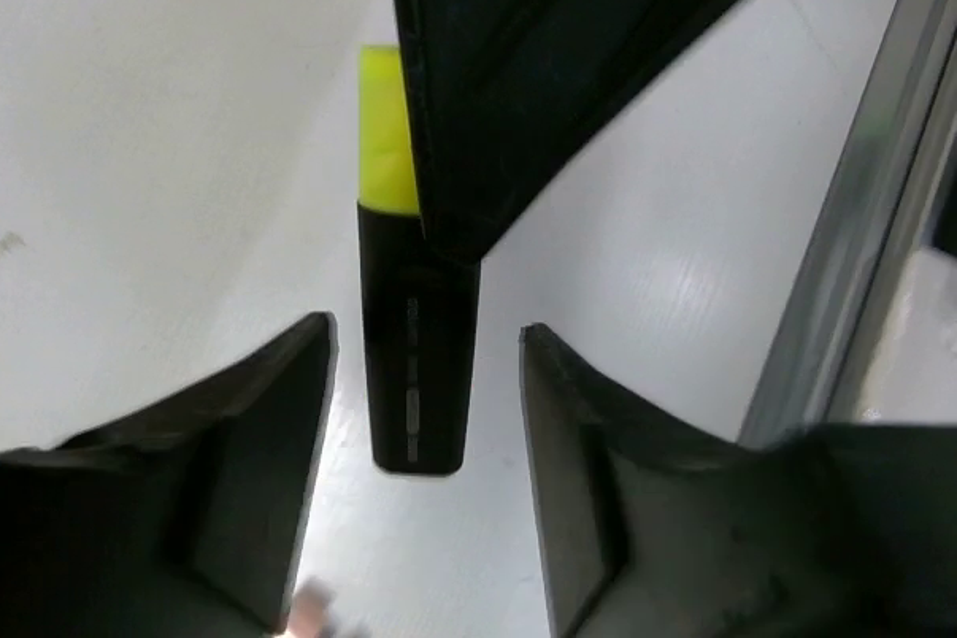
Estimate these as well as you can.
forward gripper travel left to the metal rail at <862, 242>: 6.0 inches
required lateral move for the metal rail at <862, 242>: right
